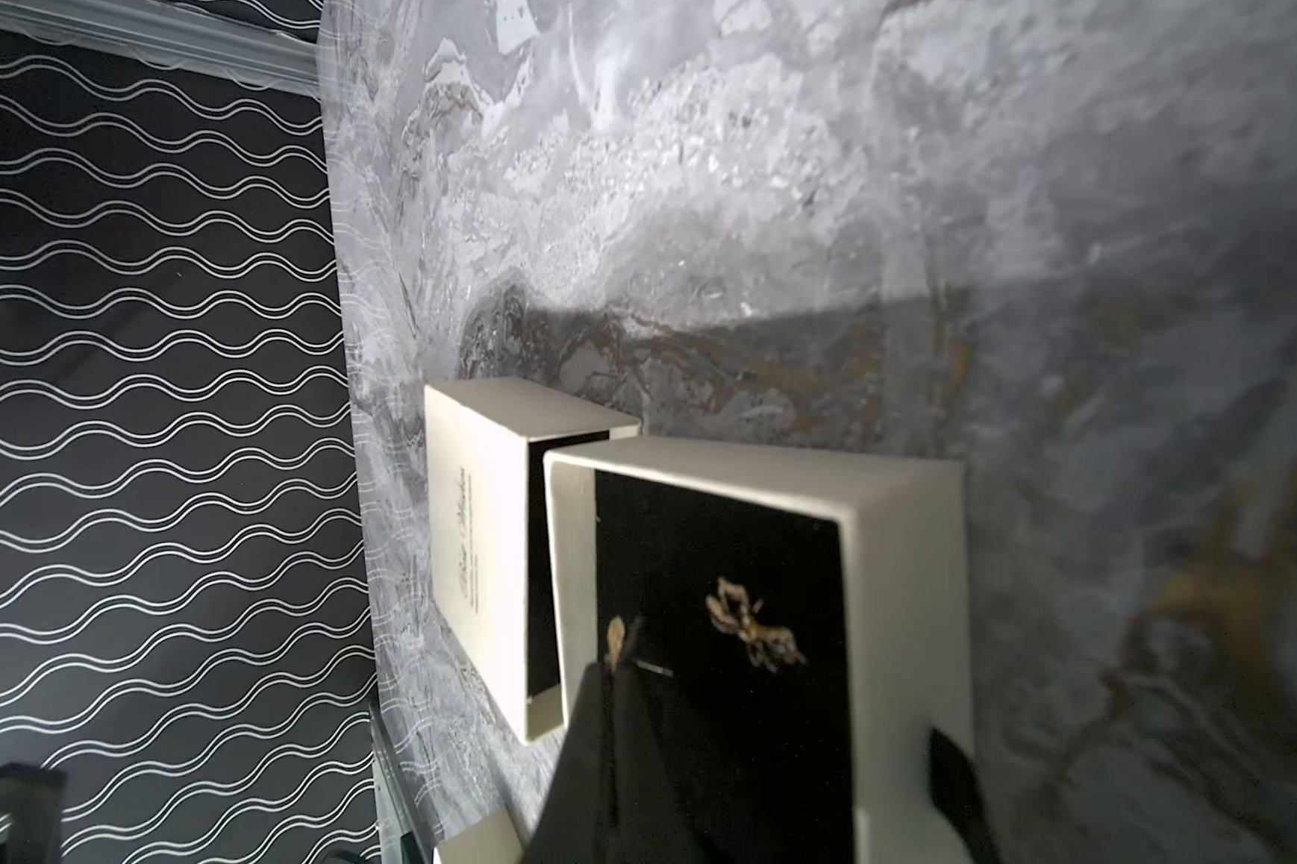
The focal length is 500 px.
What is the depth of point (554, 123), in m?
0.160
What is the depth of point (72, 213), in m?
0.481
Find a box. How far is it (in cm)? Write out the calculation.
Location: (646, 486)
Endpoints: (560, 649), (969, 649)
Apparent size = 969 − 560 = 409 px
Physical size ≈ 7.9 cm
Depth = focal length × physical size ÷ apparent size = 500 × 7.9 ÷ 409 = 9.7 cm
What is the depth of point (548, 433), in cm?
11.9
